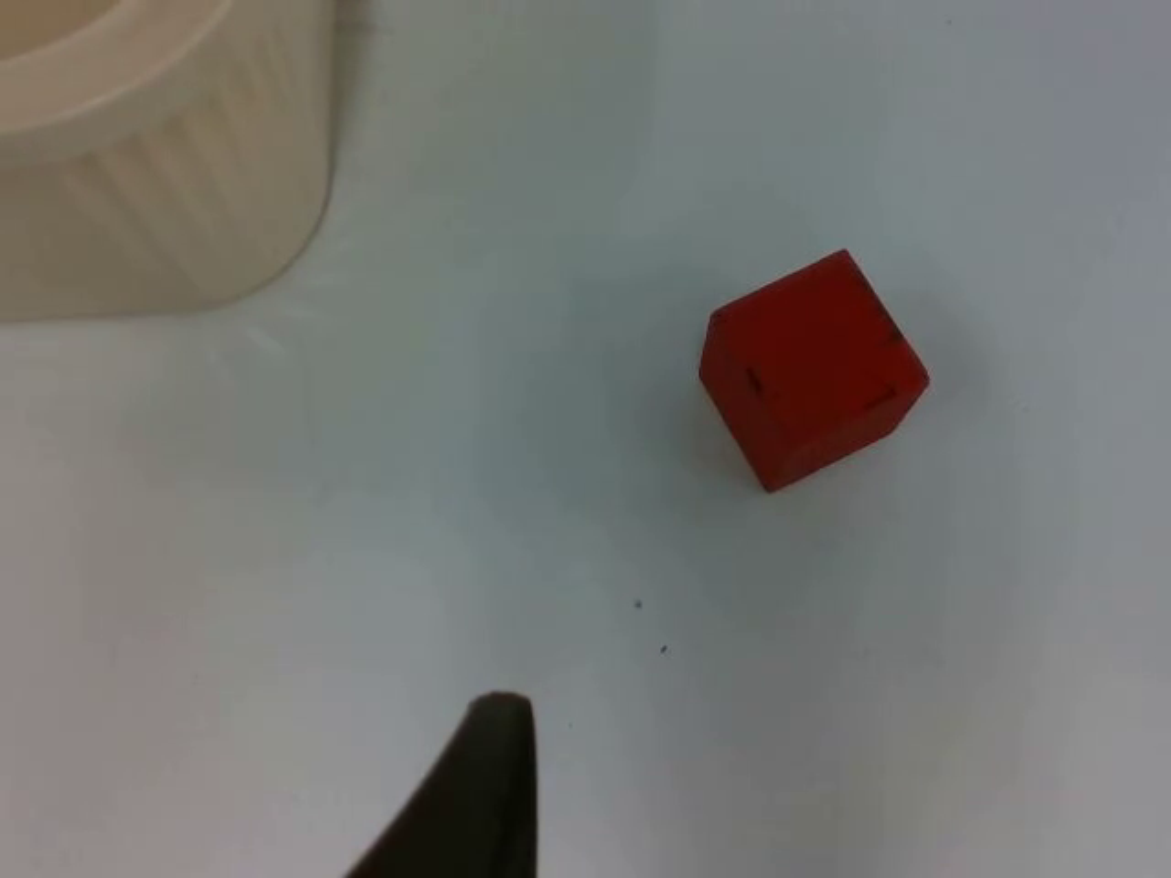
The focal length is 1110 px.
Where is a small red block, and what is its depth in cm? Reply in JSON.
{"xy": [813, 368], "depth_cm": 33.7}
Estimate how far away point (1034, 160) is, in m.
0.42
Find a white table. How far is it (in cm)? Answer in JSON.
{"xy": [547, 549], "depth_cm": 37.4}
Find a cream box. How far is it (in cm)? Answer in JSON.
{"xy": [156, 156], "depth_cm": 29.9}
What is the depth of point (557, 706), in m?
0.36
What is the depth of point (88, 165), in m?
0.29
